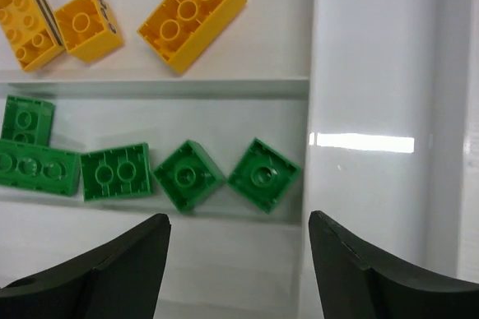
Which way should the wrist camera pan, left or right, to push the dark green brick @ [115, 173] out of the image soonest?
1. right 2. left

1

Would a leftward swipe starting at the dark green brick @ [115, 173], as seen by the camera, head toward the green lego @ [188, 175]?
1. no 2. yes

1

